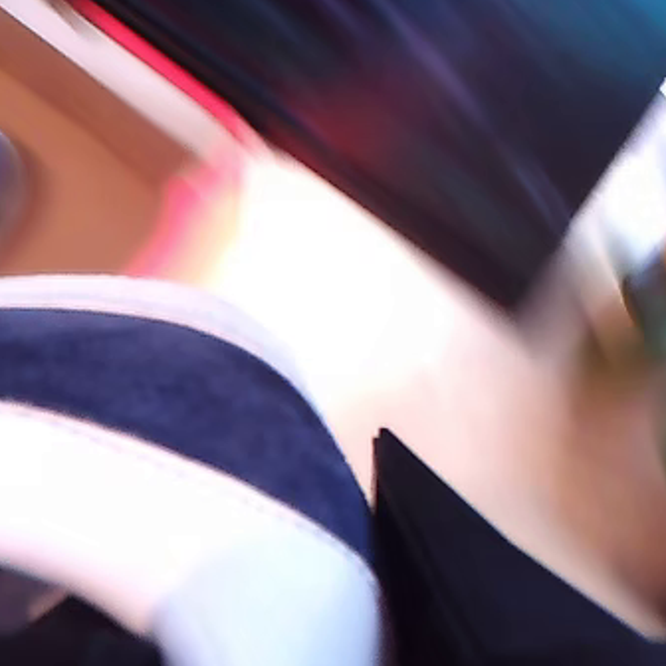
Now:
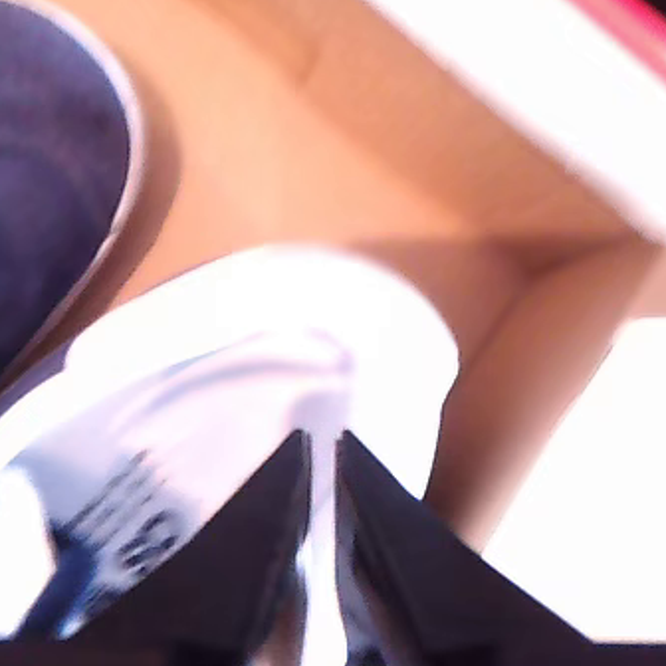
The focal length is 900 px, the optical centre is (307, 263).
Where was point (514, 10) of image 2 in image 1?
[147, 97]
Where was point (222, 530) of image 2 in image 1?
on the gripper
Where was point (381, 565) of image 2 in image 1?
on the gripper
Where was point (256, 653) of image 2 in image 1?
on the gripper
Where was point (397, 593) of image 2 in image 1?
on the gripper
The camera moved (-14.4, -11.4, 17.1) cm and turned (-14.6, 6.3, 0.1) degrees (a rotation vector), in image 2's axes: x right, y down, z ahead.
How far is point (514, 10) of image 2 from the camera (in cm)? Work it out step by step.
Match in image 1: (147, 97)
Lens distortion: small
Corrected for the turn = (147, 97) rotated by (14.6, -6.3, -0.1) degrees = (23, -166)
Shift in x = 23 − 514 = -491 px
Pixels from centre = 23 − 307 = -284 px
Depth = (focal length × move right − pixels from centre × move ahead) / shift = (900 × (-14.4) − (-284) × 17.1) / (-491) = (-12960 − (-4856.4)) / (-491) = -8103.6 / (-491) = 16.5 cm
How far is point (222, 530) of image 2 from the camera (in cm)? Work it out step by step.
Match in image 1: it moves with the camera, so can't triangulate
Estimated depth ≈ 9.8 cm
